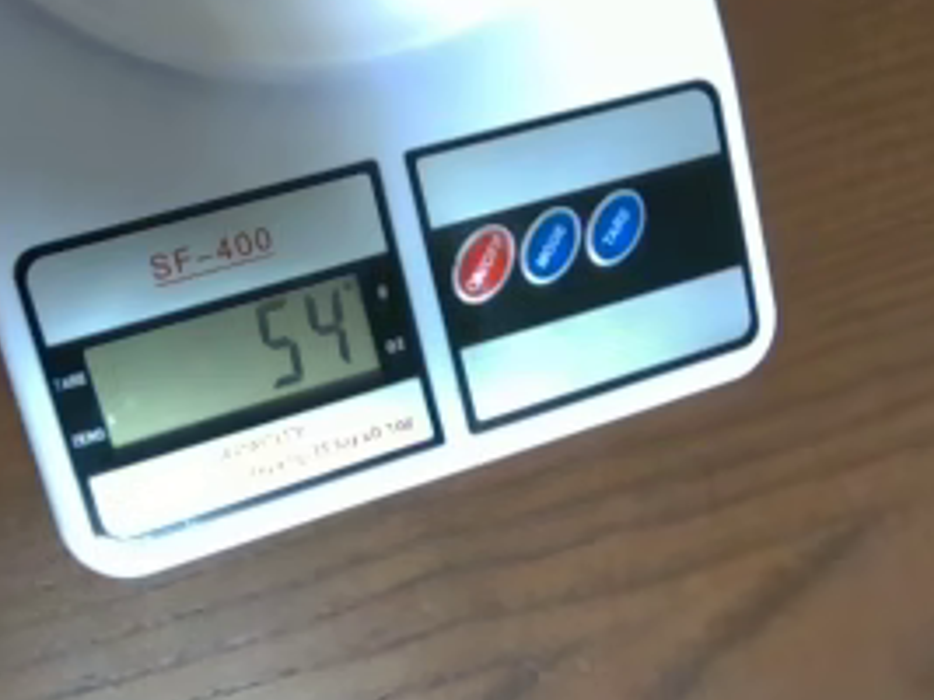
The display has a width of 18 mm.
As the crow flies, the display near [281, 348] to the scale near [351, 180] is 33 mm.
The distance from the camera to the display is 210 mm.
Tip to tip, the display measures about 50 mm.
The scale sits 209 mm from the camera.
